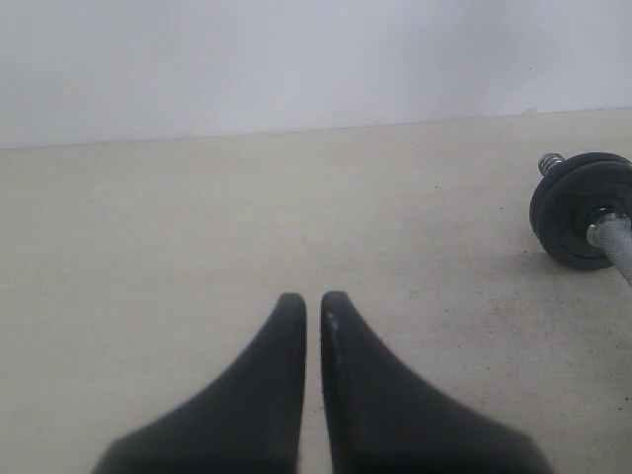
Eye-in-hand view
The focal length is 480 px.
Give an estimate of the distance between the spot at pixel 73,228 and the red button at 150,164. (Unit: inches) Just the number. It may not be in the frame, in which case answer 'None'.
None
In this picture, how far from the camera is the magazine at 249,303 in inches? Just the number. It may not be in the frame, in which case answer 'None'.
None
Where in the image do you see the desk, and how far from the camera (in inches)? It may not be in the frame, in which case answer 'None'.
149,248, 18.0 inches
